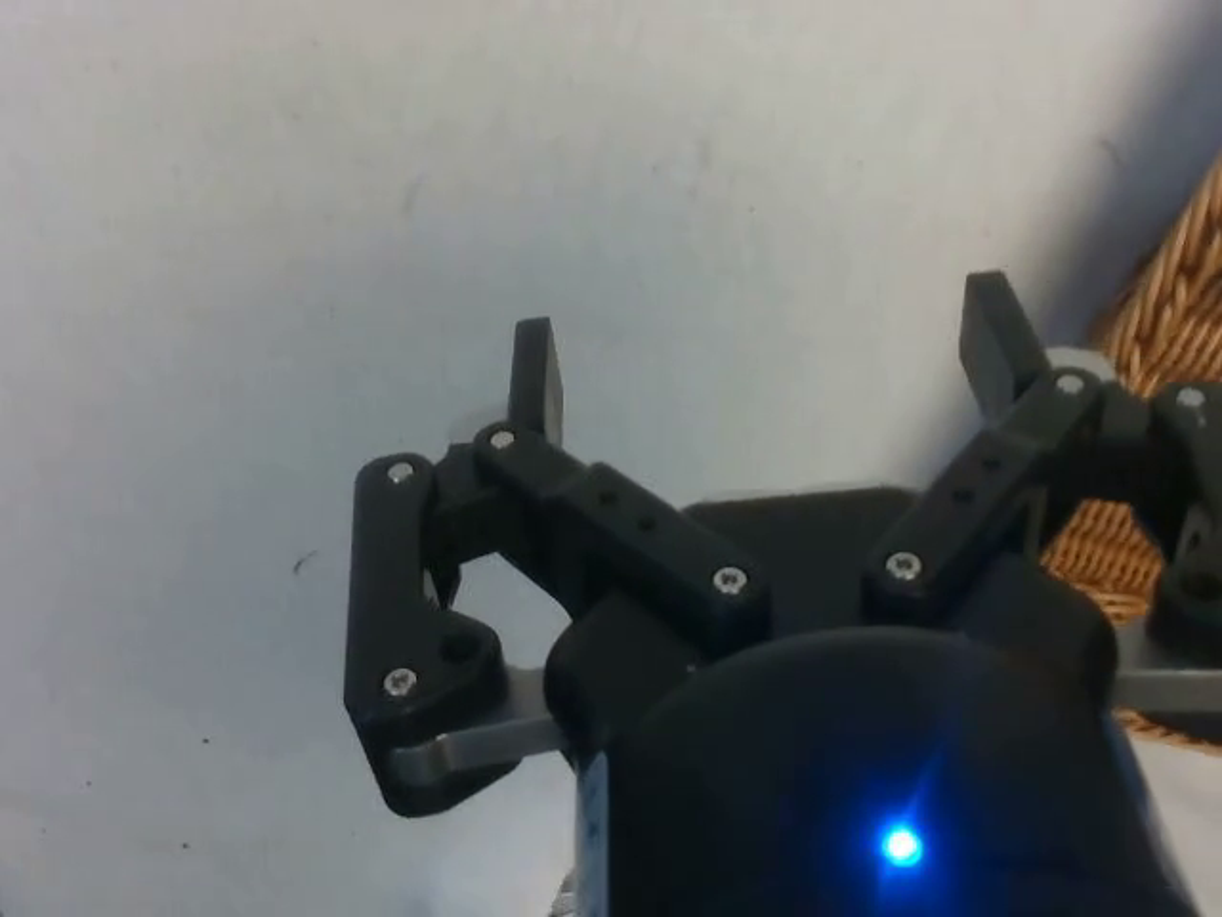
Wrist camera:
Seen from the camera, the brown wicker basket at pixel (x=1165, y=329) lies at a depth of 0.350 metres.
